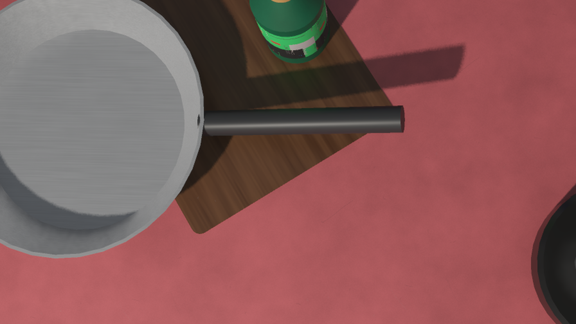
**Determine whether the pan near <114, 123> is positioned farther from the camera than the spot at pixel <295, 13>.
(a) Yes
(b) No**
(a) Yes

**Give the depth of the spot at pixel <269, 52> relative to the camera.
(a) 8.8 centimetres
(b) 71.3 centimetres
(c) 17.6 centimetres
(d) 35.5 centimetres**
(b) 71.3 centimetres

**Compute the norm of the vector from the spot at pixel <112, 99> to the pan near <114, 123>.
(a) 0.5 centimetres
(b) 1.0 centimetres
(c) 2.2 centimetres
(d) 0.2 centimetres**
(c) 2.2 centimetres

**How far are the spot at pixel <121, 86> and the spot at pixel <295, 13> from each other?
(a) 19.8 centimetres
(b) 31.3 centimetres**
(a) 19.8 centimetres

